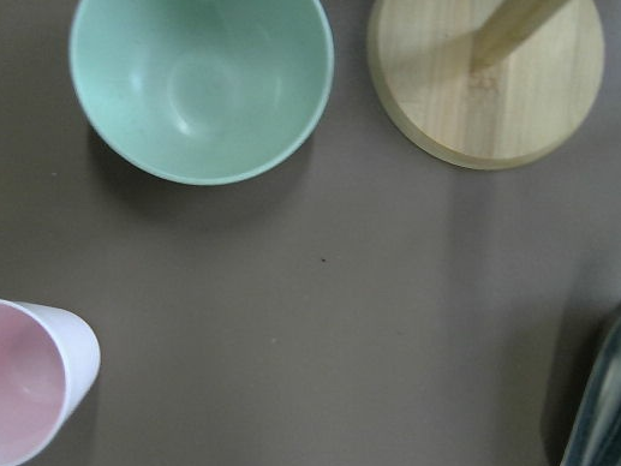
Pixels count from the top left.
### Tell me the distance from the camera to the surface at (324, 49).
29.2 cm

### What distance separates the surface at (181, 18) from the camera?
32.7 cm

### Where along the depth axis is the surface at (586, 345), counting from the camera?
35.2 cm

